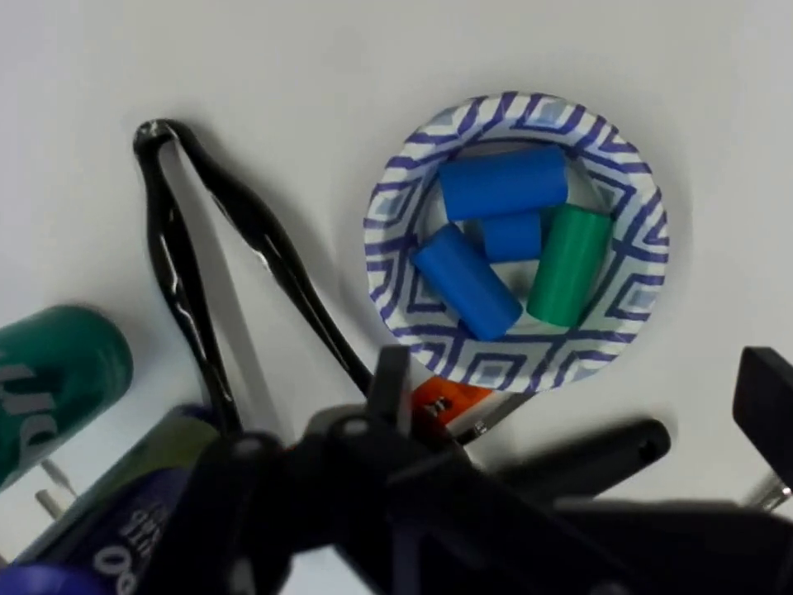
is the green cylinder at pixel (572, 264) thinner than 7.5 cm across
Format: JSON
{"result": true}
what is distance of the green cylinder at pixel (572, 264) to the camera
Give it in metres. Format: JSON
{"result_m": 0.308}
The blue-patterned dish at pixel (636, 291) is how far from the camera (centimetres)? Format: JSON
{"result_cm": 30.7}
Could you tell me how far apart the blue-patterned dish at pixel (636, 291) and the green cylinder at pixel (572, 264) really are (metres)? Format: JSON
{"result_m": 0.035}
